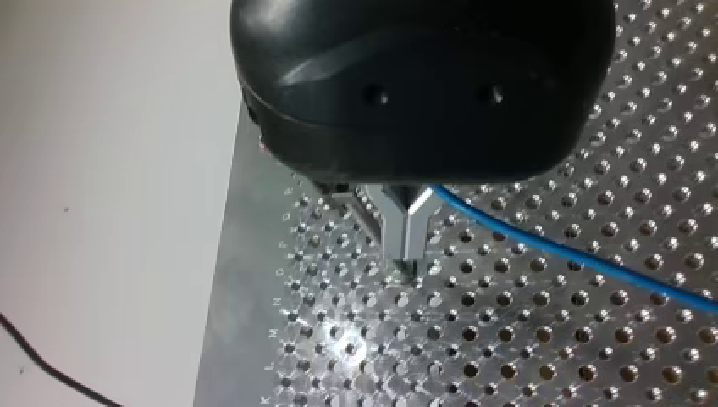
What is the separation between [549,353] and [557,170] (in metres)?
0.111

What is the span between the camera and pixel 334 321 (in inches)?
12.82

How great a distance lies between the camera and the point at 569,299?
0.291 meters

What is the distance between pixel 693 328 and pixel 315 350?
0.692 ft

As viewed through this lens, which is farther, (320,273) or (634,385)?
(320,273)

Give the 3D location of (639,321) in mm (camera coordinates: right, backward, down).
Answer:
(148, -278, 55)

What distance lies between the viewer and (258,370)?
327 mm

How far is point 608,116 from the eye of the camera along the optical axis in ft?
1.060

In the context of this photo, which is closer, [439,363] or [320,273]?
[439,363]

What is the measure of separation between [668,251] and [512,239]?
3.26 inches

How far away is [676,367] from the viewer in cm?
26.7

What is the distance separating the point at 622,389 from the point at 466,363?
0.080 meters

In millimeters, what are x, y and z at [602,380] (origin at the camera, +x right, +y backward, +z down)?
(126, -274, 85)

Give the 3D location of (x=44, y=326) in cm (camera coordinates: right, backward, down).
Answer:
(-25.9, -41.7, 8.6)

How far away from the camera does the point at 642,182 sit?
30.2cm

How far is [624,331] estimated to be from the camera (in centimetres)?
27.9

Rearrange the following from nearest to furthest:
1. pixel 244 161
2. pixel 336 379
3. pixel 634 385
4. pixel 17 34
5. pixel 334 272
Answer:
pixel 634 385
pixel 336 379
pixel 334 272
pixel 244 161
pixel 17 34

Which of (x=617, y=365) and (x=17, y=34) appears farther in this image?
(x=17, y=34)

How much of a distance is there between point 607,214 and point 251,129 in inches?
10.08

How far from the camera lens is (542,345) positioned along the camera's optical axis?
0.287 meters

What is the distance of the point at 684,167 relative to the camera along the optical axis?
0.299m

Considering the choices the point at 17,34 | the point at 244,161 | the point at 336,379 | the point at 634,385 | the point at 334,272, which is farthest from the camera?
the point at 17,34

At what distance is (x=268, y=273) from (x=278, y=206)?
0.163 feet
